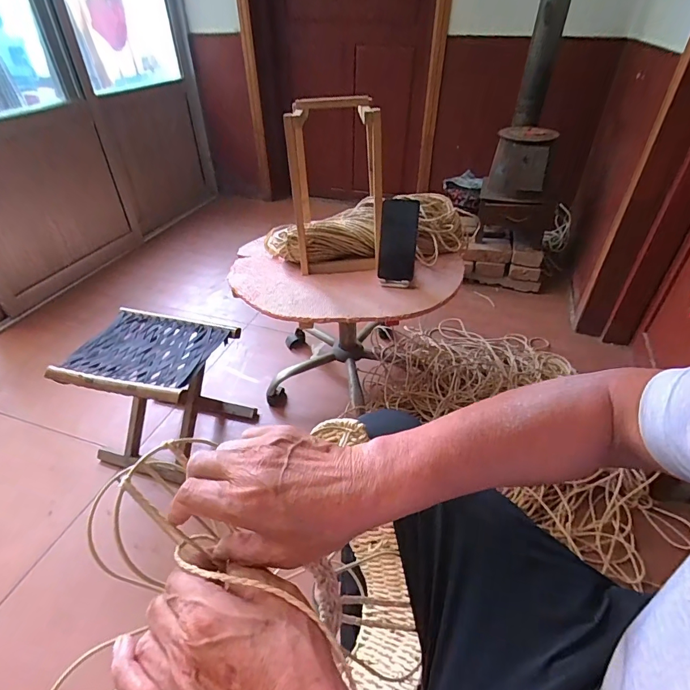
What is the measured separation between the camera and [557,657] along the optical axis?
1.181 ft

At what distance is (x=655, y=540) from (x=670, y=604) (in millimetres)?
800

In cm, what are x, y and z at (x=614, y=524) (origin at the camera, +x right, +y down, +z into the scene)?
(56.0, 37.3, 86.7)

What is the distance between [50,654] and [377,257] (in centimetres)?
96.7

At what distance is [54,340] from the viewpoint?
55.85 inches

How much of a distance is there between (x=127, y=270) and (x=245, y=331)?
0.736 m

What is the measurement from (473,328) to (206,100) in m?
1.591

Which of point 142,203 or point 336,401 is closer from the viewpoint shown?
point 336,401

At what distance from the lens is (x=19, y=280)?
1435 mm

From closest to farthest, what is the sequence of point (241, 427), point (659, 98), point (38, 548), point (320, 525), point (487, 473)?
point (320, 525) → point (487, 473) → point (38, 548) → point (241, 427) → point (659, 98)

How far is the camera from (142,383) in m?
0.814

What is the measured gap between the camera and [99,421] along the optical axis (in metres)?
1.124

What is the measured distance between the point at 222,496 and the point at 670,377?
357 millimetres

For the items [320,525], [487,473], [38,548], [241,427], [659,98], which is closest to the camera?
[320,525]

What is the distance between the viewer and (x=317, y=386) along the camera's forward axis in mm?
1212

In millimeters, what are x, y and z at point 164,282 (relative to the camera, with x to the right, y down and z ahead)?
(-744, -258, 1722)

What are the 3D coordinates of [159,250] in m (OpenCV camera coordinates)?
(-0.833, -0.426, 1.874)

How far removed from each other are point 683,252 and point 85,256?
200.8 centimetres

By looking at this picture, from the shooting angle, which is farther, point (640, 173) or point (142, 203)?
point (142, 203)

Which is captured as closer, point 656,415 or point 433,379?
point 656,415

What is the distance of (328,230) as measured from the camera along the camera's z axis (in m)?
0.926

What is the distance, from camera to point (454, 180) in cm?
189.6

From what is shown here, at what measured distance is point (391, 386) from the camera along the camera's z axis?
3.750 feet
